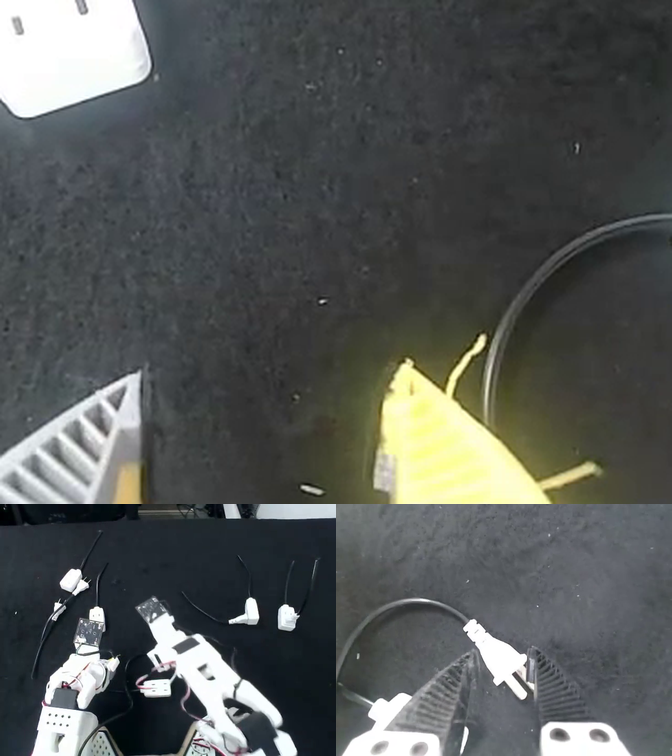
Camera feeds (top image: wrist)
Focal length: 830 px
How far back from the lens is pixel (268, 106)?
16.8cm.

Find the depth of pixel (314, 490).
15.2cm.

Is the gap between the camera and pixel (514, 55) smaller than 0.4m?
Yes.

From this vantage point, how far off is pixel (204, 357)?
15.5cm.

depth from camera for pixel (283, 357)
15.8cm.

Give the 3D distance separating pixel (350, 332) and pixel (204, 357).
2.9cm.

